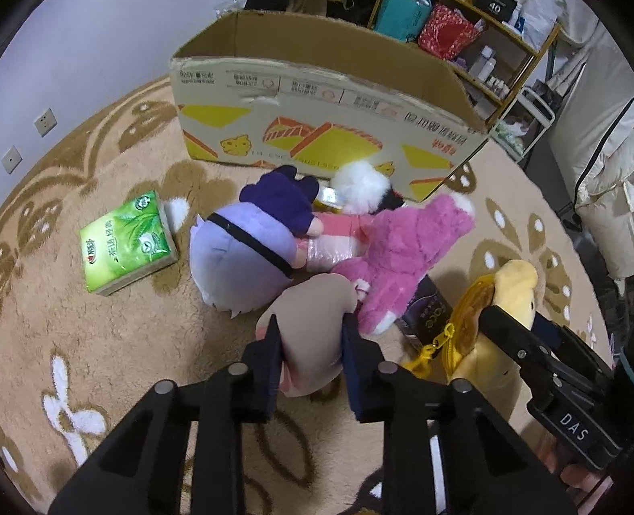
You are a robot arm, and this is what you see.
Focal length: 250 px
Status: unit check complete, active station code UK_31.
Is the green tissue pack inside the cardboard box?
No, the green tissue pack is lying on the rug.
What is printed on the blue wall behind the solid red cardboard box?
The box isn't solid red; it's brown and white with yellow and red graphics, and the wall has no print, just outlets.
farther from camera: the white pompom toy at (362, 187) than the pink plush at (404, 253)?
Yes.
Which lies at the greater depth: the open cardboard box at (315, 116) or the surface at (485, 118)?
surface at (485, 118)
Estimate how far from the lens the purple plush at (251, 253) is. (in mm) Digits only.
136
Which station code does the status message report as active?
The active station code is UK_31.
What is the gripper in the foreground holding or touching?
A beige and pink plush toy
